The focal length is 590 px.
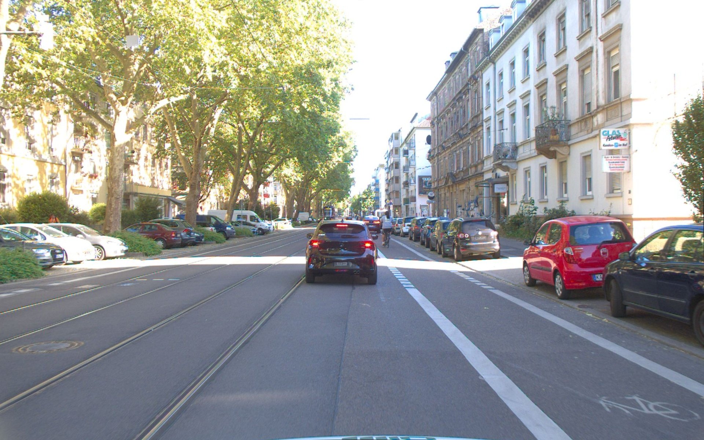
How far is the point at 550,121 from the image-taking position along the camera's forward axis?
2820 cm

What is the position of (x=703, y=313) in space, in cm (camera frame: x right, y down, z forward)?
(428, 114, 732)

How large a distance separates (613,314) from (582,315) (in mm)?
493

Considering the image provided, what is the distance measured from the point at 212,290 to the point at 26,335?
15.4 feet

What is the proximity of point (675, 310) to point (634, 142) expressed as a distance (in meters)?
15.3

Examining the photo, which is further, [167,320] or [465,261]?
[465,261]

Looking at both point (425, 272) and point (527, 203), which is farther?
point (527, 203)

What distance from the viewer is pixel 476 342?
7393 mm

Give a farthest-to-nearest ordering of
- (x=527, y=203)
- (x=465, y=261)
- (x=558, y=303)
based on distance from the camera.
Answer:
(x=527, y=203), (x=465, y=261), (x=558, y=303)

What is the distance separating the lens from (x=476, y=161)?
159 ft

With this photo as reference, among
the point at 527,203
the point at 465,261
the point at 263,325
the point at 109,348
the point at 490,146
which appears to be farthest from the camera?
the point at 490,146

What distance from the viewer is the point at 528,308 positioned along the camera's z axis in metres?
10.4

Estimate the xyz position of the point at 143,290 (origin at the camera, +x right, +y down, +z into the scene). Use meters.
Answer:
(-4.69, 1.54, 12.95)

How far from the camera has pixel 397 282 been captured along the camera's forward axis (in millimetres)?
14527

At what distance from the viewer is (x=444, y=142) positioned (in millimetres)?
63427

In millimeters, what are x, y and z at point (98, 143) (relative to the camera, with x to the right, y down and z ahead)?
(-22606, -6080, 51508)

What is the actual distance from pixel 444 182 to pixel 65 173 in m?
36.8

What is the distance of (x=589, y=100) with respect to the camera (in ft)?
86.3

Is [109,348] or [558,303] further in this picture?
[558,303]

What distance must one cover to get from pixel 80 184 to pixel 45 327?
4318 cm

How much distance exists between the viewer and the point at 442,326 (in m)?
8.49

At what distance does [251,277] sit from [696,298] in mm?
10603

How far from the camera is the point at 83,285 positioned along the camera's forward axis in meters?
14.4
